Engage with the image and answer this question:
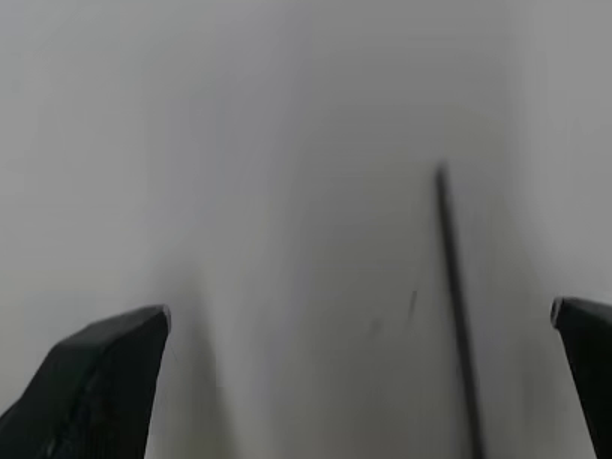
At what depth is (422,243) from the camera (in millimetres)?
132

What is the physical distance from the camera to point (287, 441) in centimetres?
13.5

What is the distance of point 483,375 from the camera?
13.6 cm

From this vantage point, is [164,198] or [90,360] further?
[164,198]

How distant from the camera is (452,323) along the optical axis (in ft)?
0.442

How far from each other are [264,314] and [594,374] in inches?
2.64

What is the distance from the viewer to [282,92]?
4.87 inches

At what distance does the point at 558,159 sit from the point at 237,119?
7.1 centimetres

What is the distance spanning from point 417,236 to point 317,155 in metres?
0.028

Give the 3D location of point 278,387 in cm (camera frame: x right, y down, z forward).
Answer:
(-0.6, 3.6, 13.3)

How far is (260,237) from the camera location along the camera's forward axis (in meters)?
0.127

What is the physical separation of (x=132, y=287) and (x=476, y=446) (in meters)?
0.087

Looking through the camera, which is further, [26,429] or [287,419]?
[287,419]

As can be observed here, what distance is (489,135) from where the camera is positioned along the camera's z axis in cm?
13.0

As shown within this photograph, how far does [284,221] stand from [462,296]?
44 millimetres

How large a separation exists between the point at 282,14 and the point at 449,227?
5.7 centimetres

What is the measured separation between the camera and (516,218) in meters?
0.133

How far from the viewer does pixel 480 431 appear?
13.7 centimetres

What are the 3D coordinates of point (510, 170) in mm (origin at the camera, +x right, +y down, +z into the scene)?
(45, -13, 131)

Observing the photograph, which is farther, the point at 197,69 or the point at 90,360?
the point at 197,69

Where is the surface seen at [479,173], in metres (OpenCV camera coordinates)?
(0.038, -0.012, 0.131)
